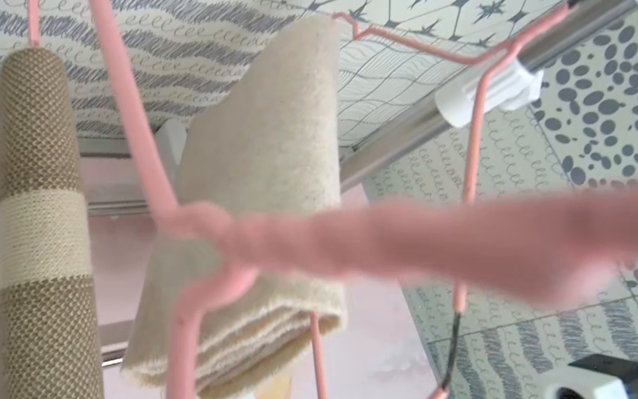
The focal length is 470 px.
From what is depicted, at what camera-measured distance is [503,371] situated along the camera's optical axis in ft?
2.733

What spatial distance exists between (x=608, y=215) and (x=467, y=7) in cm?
65.1

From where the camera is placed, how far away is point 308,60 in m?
0.383

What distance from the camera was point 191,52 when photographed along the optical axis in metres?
0.500

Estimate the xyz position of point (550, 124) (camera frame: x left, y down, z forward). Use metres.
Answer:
(-0.306, -0.102, 0.781)

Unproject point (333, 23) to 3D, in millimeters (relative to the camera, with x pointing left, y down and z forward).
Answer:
(-8, -142, 419)

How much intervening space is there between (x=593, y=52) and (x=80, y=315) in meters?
0.766

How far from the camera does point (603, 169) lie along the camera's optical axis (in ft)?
2.436

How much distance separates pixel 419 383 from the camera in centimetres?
79.5

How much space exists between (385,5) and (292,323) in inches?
15.96

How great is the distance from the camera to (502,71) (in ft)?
1.017

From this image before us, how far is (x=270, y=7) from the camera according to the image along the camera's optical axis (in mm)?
489

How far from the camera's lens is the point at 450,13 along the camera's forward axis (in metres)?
0.649

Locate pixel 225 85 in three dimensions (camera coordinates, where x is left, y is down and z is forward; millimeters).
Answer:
(121, -138, 589)

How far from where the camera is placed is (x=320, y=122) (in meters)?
0.354
